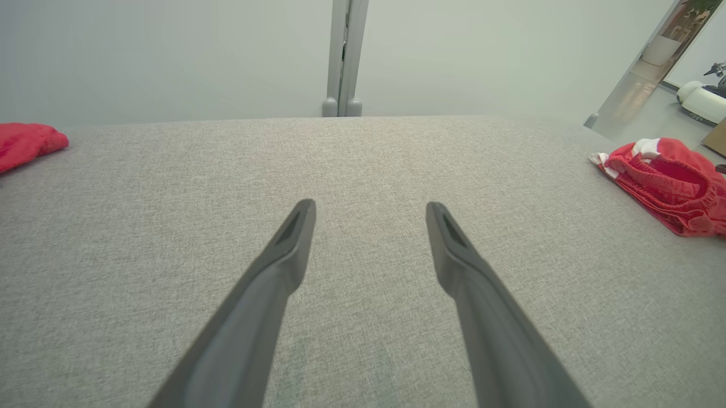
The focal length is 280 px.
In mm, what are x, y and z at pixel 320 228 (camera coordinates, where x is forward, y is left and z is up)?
(217, 33, -26)

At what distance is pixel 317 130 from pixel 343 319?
0.793 feet

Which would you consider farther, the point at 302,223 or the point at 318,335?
the point at 318,335

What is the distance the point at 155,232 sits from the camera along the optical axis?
7.57 inches

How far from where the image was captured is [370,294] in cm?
18.5

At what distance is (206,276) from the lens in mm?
175

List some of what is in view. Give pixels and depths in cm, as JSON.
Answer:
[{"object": "pale post", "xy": [346, 56], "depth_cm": 64.8}]

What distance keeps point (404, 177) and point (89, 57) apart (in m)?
0.63

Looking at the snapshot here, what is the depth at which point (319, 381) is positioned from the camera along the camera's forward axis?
145mm

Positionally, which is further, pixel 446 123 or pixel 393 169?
pixel 446 123

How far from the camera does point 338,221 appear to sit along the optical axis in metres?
0.23

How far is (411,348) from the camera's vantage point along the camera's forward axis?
165mm

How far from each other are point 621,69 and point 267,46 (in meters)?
1.13

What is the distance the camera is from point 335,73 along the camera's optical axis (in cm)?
67.1

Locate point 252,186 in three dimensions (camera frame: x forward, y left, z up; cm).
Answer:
(24.1, 9.6, 0.8)

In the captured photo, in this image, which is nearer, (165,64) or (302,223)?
(302,223)

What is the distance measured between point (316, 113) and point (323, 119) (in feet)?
1.19

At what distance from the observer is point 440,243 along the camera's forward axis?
0.281 ft
